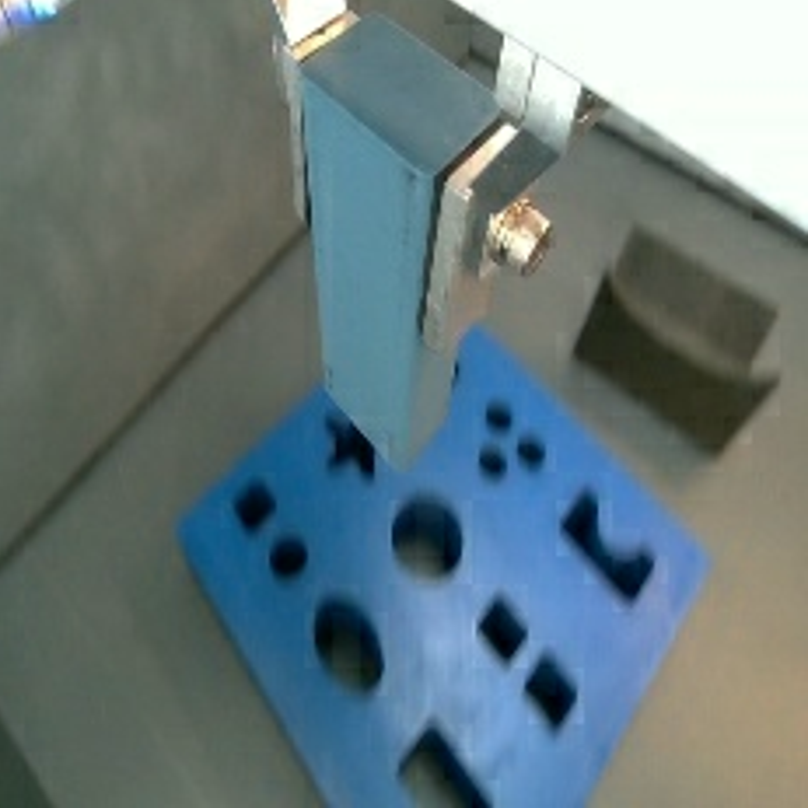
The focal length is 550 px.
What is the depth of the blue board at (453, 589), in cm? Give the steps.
Physical size ≈ 22.6 cm
Edges: (298, 745), (597, 446)
Size in the image = √((597 − 298)² + (745 − 446)²) = 423 px
Distance from the camera = focal length × physical size / size in the image = 550 × 22.6 / 423 = 29.4 cm
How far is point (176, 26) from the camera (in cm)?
42.9
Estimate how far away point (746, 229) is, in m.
0.523
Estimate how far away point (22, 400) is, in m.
0.369
